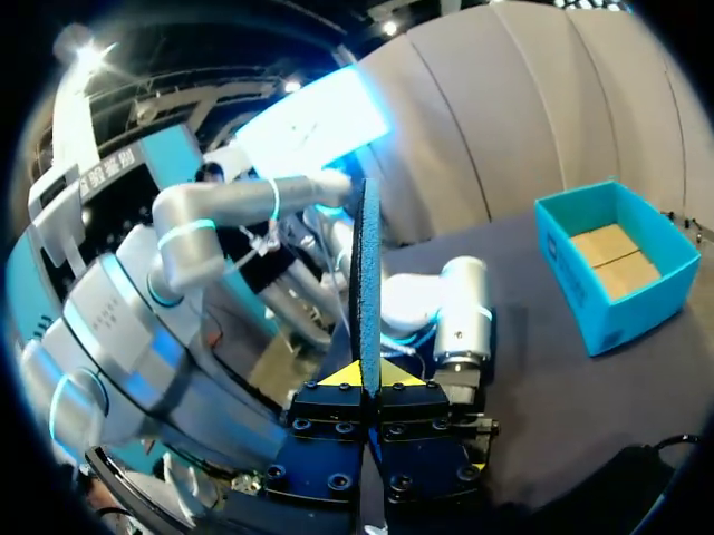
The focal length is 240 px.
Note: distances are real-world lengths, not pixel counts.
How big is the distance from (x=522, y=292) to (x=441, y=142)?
147.9 centimetres

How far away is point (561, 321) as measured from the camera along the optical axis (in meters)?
0.354

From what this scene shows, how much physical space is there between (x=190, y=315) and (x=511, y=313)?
0.805 m

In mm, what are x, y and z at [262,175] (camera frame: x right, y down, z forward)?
(-844, -757, 1542)

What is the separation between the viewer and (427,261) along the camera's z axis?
77.4 centimetres

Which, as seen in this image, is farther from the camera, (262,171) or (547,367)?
(262,171)

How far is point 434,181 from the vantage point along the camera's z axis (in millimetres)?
1764

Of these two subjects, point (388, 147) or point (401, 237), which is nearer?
point (388, 147)

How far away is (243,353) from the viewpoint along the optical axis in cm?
209.4

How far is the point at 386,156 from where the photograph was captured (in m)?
1.826

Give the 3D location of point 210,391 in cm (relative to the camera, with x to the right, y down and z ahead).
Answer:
(-51.5, 37.2, 54.2)

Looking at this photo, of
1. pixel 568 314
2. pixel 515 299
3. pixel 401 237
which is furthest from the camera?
pixel 401 237

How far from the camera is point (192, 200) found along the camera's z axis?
0.310 metres

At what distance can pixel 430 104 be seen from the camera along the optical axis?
52.78 inches

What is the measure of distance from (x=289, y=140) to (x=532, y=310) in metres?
1.780

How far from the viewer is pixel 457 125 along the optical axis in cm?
135.7

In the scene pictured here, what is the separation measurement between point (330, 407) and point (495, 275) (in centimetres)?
59.0
